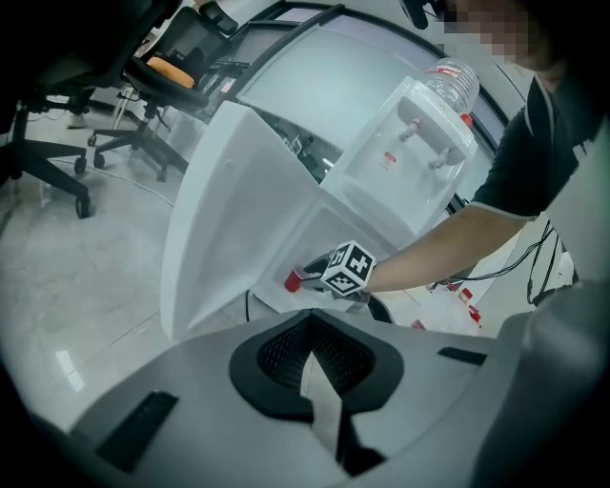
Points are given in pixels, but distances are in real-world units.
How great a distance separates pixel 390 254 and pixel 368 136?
0.315m

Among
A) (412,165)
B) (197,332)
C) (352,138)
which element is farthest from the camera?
(352,138)

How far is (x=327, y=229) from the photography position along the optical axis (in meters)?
0.395

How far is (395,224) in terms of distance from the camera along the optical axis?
304 millimetres

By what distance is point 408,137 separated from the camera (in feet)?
0.886

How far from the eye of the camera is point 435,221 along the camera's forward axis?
32.1cm

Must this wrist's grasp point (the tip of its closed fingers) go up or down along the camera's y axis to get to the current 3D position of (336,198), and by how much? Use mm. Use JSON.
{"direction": "up", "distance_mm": 157}

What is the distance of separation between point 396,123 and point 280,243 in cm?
45.3

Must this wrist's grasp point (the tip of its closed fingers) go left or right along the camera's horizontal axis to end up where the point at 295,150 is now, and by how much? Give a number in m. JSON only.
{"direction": "left", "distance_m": 0.094}

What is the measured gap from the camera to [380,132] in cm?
28.5

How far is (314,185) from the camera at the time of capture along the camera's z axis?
0.296m

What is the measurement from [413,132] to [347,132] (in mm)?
820

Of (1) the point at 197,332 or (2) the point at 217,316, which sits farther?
(2) the point at 217,316

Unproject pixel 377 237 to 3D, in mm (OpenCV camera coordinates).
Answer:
(191, -12, 367)

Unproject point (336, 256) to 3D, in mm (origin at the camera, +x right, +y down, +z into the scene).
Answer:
(61, 30, 292)

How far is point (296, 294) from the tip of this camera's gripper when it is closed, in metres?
0.396

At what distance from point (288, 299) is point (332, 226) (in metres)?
0.292

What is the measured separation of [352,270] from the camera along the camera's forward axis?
25.3cm

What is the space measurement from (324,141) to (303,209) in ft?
2.881

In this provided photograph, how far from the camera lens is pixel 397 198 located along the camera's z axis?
0.326m

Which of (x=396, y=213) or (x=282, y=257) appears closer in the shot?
(x=396, y=213)

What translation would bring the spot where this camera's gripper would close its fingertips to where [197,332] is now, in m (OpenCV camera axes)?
(-0.263, 0.156, 0.146)

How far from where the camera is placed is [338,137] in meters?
0.903

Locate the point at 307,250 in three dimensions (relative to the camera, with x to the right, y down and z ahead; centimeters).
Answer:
(0.0, 2.3, 42.0)

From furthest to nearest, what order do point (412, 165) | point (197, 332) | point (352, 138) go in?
point (352, 138) → point (412, 165) → point (197, 332)

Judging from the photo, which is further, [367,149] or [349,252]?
[367,149]

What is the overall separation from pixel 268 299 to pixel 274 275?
3.30 inches
